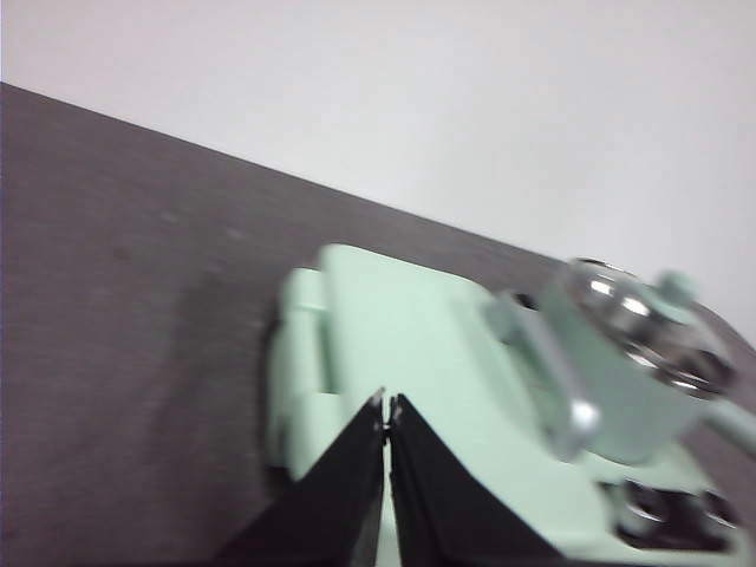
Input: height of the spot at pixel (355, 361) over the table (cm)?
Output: Its height is 8.7cm.
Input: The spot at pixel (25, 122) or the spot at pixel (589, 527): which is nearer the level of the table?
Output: It's the spot at pixel (25, 122).
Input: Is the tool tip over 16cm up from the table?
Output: yep
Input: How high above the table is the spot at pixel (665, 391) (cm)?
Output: Its height is 13.0cm.
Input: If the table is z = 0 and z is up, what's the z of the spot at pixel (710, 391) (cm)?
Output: Its height is 14.2cm.
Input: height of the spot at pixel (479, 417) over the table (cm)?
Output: Its height is 8.9cm.
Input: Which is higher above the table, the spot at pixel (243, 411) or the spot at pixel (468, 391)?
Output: It's the spot at pixel (468, 391).
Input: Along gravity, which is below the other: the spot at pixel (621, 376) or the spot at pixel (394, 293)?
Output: It's the spot at pixel (394, 293).
